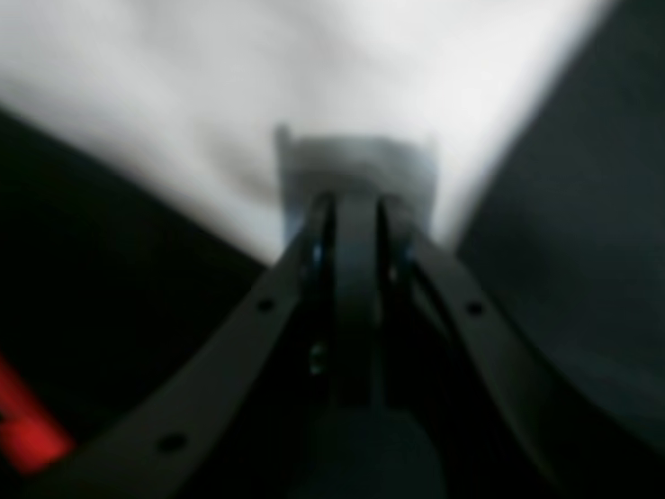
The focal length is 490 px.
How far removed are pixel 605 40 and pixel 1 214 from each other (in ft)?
0.574

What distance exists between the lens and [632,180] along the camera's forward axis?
0.362 feet

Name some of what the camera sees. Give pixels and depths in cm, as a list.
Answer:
- shirt (221,52): 12.8 cm

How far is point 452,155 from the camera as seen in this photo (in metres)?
0.120

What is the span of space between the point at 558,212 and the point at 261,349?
8.2 centimetres

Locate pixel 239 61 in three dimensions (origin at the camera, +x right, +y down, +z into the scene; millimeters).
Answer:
(-23, -47, 128)

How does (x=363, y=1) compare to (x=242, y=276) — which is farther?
(x=242, y=276)

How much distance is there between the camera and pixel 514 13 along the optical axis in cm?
10.9

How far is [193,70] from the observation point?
13.2cm

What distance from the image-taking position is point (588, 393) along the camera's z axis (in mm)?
126

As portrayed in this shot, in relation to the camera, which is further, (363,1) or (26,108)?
(26,108)

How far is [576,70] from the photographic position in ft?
0.357

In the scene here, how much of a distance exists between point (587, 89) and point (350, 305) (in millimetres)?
74

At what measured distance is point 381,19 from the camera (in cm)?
11.7

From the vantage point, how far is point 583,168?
0.371 feet

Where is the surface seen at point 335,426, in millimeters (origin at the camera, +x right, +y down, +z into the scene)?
(1, 55, 150)

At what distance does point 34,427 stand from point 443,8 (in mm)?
182
